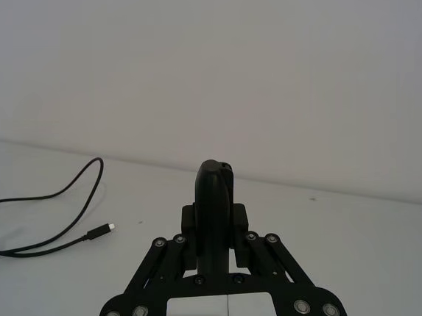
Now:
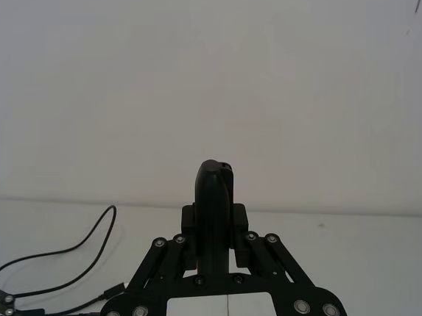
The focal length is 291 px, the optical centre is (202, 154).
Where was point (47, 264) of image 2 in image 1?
[23, 209]
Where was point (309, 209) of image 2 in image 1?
[300, 185]
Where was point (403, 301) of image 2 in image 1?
[386, 277]
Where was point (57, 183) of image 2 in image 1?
[39, 129]
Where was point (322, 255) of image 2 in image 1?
[312, 228]
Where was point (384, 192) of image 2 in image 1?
[377, 175]
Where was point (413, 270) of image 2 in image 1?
[398, 249]
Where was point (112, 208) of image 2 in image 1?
[98, 160]
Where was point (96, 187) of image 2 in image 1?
[82, 138]
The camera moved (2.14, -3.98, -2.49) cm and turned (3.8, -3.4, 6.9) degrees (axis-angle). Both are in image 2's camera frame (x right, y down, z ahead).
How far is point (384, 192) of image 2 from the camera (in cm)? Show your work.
Same point in image 1: (377, 175)
Lens distortion: small
Without the rotation = (377, 175) rotated by (-3.8, 3.4, -6.9) degrees = (405, 172)
Shift in x = 405 − 384 = 21 px
Pixels from centre = 405 − 202 = 203 px
Depth = (focal length × move right − pixels from centre × move ahead) / shift = (291 × 2.14 − 203 × (-2.49)) / 21 = (622.74 − (-505.47)) / 21 = 1128.21 / 21 = 53.7 cm
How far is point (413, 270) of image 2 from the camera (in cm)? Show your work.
Same point in image 1: (398, 249)
Lens distortion: small
Without the rotation = (398, 249) rotated by (-3.8, 3.4, -6.9) degrees = (441, 248)
Shift in x = 441 − 413 = 28 px
Pixels from centre = 441 − 202 = 239 px
Depth = (focal length × move right − pixels from centre × move ahead) / shift = (291 × 2.14 − 239 × (-2.49)) / 28 = (622.74 − (-595.11)) / 28 = 1217.85 / 28 = 43.5 cm
